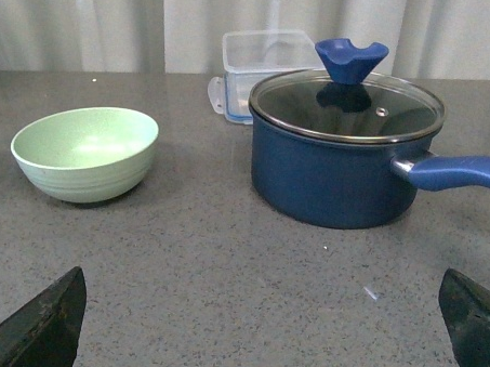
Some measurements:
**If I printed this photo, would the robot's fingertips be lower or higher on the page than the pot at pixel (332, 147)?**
lower

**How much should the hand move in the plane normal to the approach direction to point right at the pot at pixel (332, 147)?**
7.8cm to the right, then 7.2cm down

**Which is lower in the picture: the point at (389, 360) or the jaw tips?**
the point at (389, 360)

